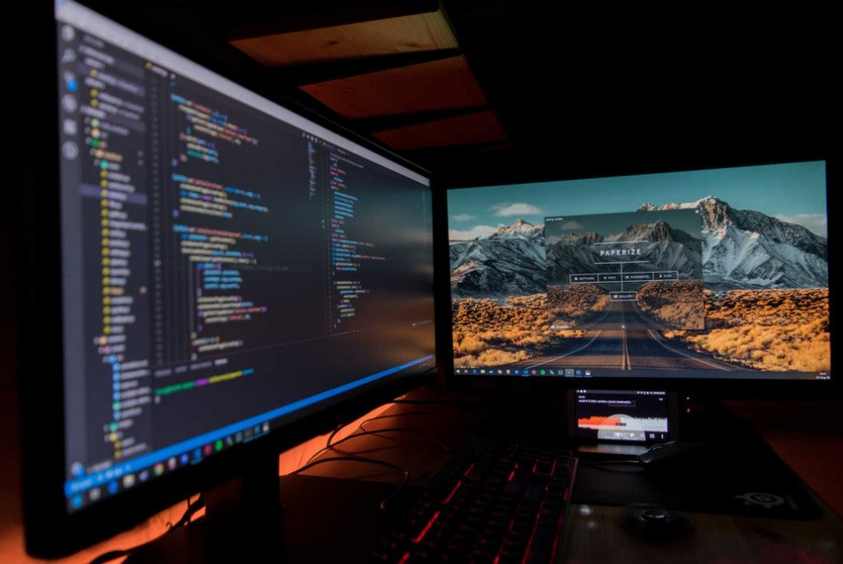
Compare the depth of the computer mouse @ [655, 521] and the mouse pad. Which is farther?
The mouse pad
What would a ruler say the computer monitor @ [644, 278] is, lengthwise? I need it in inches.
Roughly 22.4 inches
